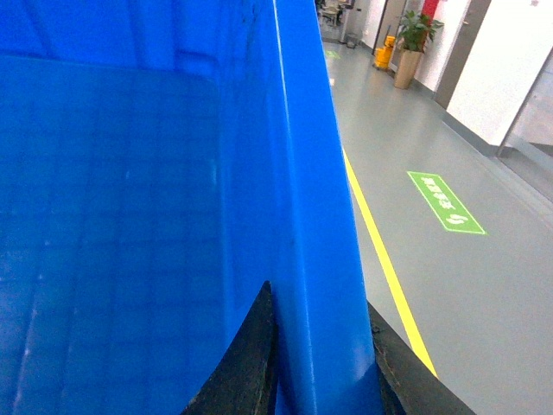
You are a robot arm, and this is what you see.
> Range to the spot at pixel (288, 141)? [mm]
88 mm
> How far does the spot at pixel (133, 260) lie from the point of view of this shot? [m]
0.221 m
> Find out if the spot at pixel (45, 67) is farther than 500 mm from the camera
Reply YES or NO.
NO
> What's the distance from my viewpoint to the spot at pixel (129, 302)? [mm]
210 mm
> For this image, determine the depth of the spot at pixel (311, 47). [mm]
103 mm
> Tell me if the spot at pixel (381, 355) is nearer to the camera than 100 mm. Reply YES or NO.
YES
